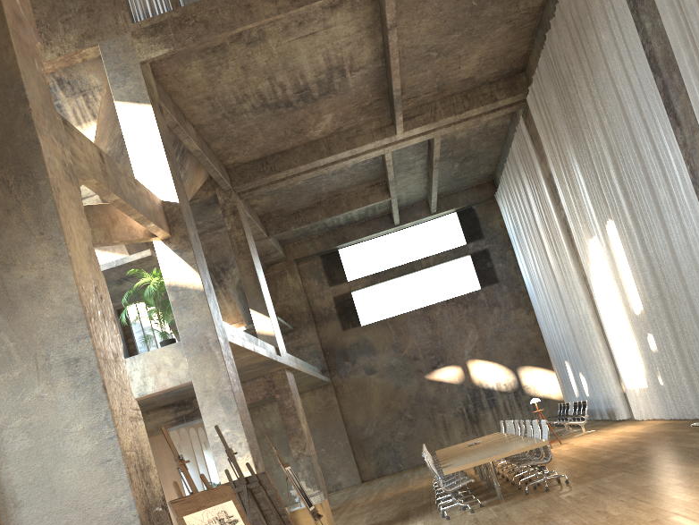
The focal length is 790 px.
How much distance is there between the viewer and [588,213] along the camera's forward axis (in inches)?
716

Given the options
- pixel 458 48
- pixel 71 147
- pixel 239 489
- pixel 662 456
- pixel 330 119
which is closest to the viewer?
pixel 239 489

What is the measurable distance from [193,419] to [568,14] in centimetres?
1273

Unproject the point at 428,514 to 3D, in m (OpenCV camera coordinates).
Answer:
(1.35, 4.29, 13.03)

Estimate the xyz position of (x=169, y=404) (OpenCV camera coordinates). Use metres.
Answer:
(-4.67, 3.67, 20.08)

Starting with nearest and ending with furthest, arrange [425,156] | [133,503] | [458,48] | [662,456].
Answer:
[133,503], [662,456], [458,48], [425,156]

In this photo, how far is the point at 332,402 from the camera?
28777mm

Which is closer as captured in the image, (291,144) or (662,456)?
(662,456)

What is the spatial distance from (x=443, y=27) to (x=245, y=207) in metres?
8.45

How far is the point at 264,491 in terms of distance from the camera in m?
7.56

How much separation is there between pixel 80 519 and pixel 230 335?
824 centimetres

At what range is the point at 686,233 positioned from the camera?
42.6ft

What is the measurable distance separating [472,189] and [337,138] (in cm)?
1009

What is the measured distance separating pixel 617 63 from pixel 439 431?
17.5 metres

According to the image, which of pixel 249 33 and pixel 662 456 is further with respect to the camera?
pixel 249 33

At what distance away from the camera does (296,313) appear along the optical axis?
29573mm

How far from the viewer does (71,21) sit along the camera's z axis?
14.2 metres

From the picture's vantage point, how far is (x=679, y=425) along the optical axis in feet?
50.4

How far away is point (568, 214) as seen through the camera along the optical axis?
65.6 feet

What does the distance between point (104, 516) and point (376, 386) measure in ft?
77.8

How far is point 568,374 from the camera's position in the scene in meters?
25.4

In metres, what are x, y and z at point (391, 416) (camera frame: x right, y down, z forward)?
(1.55, 5.71, 28.80)

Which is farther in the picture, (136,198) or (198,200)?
(198,200)
